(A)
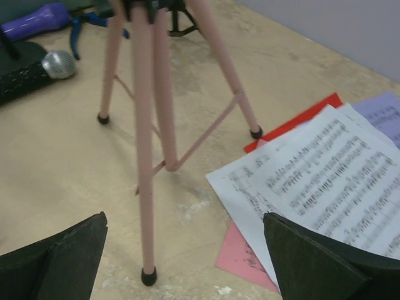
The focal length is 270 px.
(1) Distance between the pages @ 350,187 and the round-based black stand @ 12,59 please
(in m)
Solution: 0.625 m.
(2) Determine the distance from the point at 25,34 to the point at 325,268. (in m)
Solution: 0.658 m.
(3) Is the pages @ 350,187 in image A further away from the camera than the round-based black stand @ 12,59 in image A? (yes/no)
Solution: No.
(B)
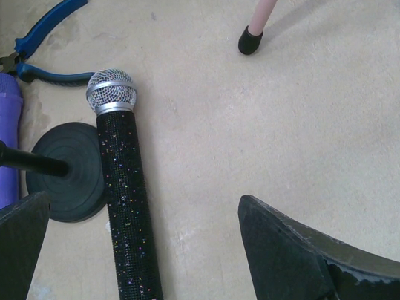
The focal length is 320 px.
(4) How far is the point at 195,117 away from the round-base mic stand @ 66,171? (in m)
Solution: 0.145 m.
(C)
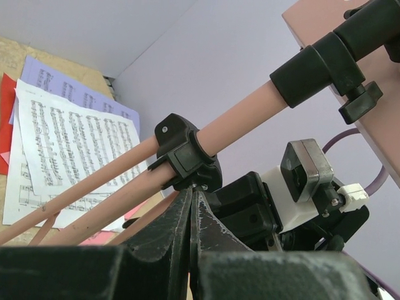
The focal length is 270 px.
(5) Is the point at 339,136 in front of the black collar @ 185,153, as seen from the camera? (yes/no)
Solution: No.
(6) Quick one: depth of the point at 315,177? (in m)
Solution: 0.203 m.
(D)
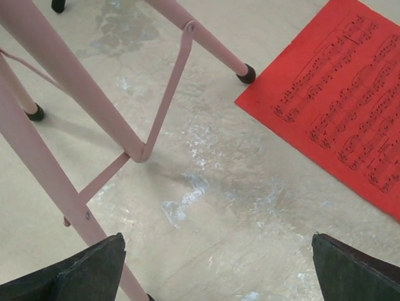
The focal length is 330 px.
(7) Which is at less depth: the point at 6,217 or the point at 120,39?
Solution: The point at 6,217.
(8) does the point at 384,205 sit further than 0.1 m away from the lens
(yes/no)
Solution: Yes.
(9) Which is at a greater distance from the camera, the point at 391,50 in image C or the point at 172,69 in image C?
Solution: The point at 172,69 in image C.
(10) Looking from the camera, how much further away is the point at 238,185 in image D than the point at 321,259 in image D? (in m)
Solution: 0.215 m.
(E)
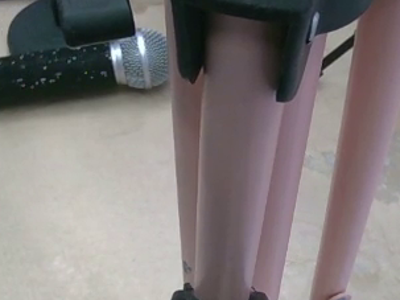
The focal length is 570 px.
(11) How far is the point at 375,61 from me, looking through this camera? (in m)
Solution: 0.119 m.
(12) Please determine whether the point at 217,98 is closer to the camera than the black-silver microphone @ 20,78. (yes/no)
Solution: Yes.
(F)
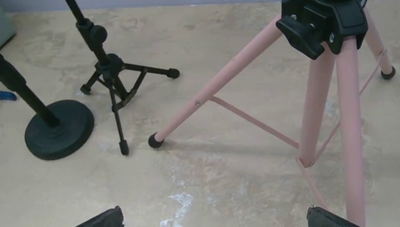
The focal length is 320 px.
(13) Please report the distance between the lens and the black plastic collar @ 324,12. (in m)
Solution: 0.199 m.
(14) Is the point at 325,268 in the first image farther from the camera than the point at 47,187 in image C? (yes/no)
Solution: No.
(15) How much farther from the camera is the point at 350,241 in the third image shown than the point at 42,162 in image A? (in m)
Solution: 0.138 m.
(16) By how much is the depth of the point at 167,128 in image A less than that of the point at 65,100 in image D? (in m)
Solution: 0.110 m.
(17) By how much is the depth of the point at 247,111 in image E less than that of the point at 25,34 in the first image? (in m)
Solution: 0.448 m.
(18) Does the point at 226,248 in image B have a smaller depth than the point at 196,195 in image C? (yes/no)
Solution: No.
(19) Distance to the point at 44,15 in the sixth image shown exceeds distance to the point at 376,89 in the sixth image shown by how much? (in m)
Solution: 0.285 m.
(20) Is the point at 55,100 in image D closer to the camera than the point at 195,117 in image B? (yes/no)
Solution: No.
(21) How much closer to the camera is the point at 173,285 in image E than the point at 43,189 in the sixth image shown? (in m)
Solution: 0.078 m.
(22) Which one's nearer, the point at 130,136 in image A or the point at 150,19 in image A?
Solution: The point at 150,19 in image A.
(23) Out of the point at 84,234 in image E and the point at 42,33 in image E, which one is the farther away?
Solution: The point at 42,33 in image E.
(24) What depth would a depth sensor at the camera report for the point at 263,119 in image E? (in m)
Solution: 0.089 m.
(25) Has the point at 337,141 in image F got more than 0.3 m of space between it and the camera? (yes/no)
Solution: Yes.
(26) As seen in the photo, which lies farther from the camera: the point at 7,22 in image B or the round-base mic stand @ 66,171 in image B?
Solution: The point at 7,22 in image B.
